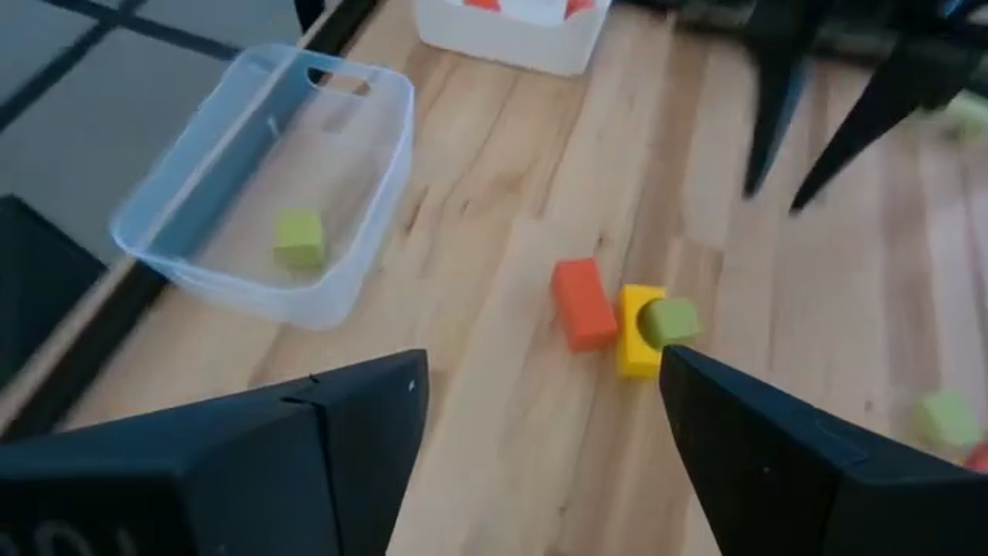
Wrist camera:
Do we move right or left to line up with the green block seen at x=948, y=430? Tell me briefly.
Right for the green block seen at x=948, y=430.

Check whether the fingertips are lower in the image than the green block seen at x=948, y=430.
No.

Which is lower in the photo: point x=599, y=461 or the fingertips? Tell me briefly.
Point x=599, y=461 is lower in the photo.

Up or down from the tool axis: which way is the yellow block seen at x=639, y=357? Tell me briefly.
Move down.

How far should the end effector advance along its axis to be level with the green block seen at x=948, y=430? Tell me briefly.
It's 19.5 centimeters.

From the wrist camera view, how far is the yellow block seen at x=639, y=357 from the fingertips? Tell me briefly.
About 25.1 centimeters.

